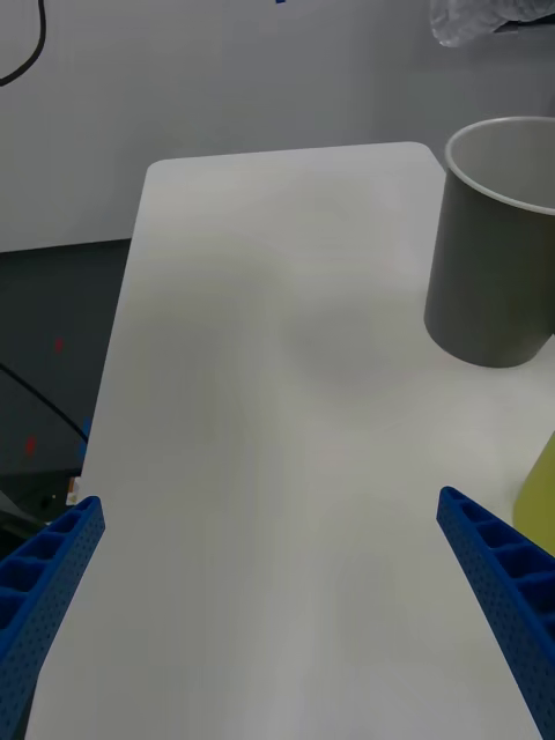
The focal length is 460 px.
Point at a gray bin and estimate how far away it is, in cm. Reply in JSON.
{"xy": [491, 261], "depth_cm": 44.8}
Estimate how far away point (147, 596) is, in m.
0.381
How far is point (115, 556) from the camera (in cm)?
39.9
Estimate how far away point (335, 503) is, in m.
0.443
